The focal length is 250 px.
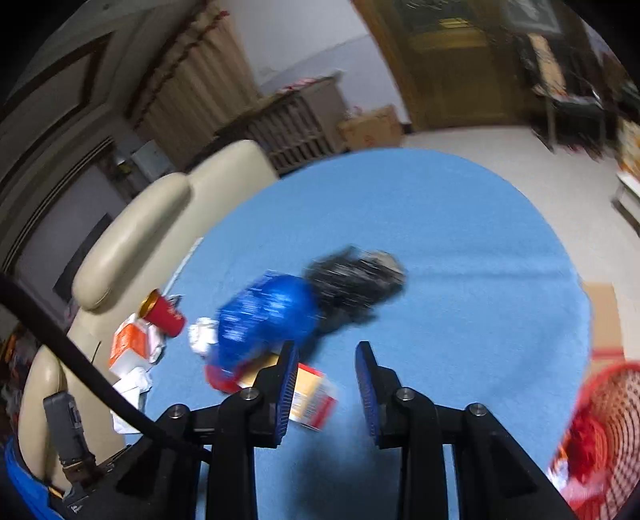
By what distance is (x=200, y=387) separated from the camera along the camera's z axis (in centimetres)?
29.7

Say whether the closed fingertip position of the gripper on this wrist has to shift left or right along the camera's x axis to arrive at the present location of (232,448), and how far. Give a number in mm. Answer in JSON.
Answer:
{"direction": "left", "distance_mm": 26}

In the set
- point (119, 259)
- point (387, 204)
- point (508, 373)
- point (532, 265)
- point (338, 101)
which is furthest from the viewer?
point (338, 101)

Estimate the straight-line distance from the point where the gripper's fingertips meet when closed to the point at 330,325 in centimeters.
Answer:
13.9

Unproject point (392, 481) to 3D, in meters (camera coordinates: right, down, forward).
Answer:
(0.053, 0.155, 0.139)

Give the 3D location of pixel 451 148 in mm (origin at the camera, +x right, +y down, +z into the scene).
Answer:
(1034, -1080, 1590)

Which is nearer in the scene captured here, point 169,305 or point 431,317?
point 431,317

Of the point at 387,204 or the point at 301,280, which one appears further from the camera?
the point at 387,204

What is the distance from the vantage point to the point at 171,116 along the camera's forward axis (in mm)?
2550

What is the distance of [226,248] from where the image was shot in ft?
1.809

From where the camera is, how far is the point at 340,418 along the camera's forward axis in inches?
7.71

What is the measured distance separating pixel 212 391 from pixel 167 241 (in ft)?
1.809

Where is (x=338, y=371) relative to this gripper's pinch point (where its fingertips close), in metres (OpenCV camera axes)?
(0.014, 0.051, 0.099)

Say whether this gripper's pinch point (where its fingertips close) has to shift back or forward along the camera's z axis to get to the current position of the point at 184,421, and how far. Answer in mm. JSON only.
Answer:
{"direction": "back", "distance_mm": 67}

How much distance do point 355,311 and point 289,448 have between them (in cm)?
15.0

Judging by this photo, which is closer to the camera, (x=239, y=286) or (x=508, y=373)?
(x=508, y=373)

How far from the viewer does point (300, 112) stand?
5.362 ft

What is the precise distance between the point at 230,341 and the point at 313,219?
294mm

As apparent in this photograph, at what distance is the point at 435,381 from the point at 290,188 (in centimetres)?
56.8

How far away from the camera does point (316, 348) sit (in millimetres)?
258

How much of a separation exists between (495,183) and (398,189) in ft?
0.551

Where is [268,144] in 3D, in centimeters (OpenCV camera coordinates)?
(-51.4, -128.2, 200.9)

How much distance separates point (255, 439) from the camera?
0.215 ft

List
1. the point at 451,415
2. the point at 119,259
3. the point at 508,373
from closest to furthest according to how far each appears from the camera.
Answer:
the point at 451,415 < the point at 508,373 < the point at 119,259

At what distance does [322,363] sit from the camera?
242 millimetres

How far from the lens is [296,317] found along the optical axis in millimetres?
229

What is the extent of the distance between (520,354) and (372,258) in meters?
0.172
